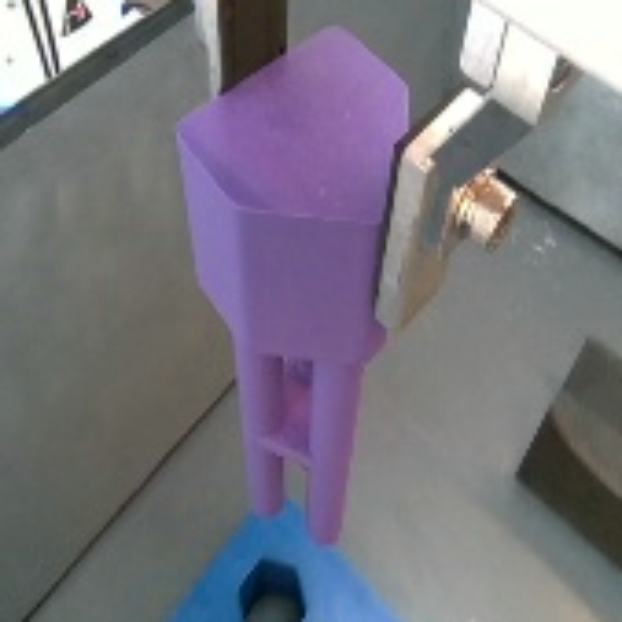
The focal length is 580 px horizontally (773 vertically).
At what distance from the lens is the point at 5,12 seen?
1.731 ft

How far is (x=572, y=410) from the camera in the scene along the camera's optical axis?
0.482 meters

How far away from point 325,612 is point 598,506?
0.202 metres

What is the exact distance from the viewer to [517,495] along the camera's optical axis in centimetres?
45.1

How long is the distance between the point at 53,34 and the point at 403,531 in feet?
1.484

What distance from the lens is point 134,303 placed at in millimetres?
435

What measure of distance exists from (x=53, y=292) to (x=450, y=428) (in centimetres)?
31.8

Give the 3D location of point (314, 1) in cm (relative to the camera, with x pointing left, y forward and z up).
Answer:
(-0.3, 53.6, 21.4)

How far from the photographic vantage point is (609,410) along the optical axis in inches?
18.68

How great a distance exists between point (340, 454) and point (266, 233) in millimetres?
85

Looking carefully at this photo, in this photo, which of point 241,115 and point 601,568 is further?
point 601,568

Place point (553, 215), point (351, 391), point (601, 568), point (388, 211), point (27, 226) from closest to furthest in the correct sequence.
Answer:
point (388, 211) < point (351, 391) < point (27, 226) < point (601, 568) < point (553, 215)

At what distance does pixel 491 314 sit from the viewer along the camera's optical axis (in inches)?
21.11

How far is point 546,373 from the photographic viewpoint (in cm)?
50.7

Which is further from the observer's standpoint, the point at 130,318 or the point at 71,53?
the point at 71,53

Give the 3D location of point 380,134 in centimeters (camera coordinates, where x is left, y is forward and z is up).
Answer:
(-1.7, 14.5, 3.3)

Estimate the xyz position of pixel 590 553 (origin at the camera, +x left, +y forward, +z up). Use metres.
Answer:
(-0.207, 0.431, -0.135)

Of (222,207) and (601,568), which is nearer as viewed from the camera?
(222,207)

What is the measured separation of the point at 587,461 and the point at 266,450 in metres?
0.276

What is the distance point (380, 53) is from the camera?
58.4cm

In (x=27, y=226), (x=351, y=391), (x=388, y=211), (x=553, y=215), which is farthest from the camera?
(x=553, y=215)

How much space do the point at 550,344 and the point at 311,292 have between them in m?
0.430

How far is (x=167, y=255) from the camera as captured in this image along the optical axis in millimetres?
451
